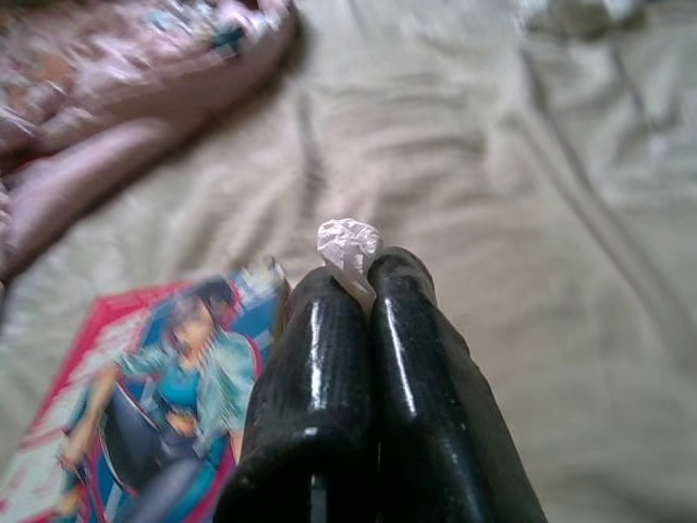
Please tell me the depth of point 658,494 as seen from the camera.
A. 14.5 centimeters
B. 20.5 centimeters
A. 14.5 centimeters
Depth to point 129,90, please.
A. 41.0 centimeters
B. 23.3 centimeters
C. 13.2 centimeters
A. 41.0 centimeters
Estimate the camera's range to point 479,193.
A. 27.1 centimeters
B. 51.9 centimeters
A. 27.1 centimeters
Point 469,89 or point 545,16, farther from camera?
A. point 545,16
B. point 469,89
A. point 545,16
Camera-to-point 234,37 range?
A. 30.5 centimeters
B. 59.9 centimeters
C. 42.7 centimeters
C. 42.7 centimeters
